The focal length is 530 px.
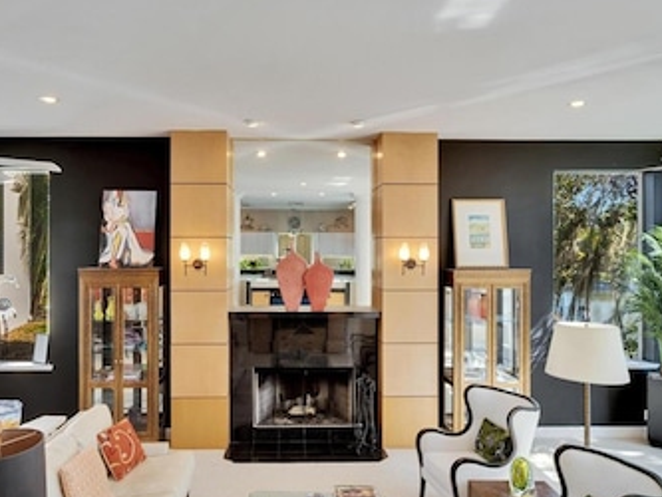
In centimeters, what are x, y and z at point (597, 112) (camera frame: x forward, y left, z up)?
(475, -233, 120)

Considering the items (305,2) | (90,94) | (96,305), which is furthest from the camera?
(96,305)

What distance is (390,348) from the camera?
5510 mm

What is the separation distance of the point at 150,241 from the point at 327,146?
2201mm

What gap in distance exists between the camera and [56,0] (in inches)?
97.7

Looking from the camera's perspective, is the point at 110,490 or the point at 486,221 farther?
the point at 486,221

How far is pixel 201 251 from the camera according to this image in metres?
5.32

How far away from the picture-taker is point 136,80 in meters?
3.69

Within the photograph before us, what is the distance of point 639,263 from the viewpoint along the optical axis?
566 centimetres

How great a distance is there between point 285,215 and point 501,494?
8.96 m

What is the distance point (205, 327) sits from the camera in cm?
534

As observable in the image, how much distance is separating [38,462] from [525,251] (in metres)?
5.27

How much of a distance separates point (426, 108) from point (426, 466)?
2924 mm

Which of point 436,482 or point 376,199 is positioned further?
point 376,199

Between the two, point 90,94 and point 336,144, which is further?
point 336,144

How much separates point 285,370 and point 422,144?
2.81 m

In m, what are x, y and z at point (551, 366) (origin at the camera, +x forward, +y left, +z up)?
(3.54, -1.44, -0.77)

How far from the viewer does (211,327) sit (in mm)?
5342

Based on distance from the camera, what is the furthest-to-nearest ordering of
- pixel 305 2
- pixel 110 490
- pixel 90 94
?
1. pixel 90 94
2. pixel 110 490
3. pixel 305 2

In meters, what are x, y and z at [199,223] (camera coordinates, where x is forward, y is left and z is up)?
(5.32, 1.35, 0.25)

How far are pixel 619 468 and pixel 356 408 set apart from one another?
3.22m

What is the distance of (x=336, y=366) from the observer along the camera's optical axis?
5579 millimetres

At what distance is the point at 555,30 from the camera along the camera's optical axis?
295 centimetres
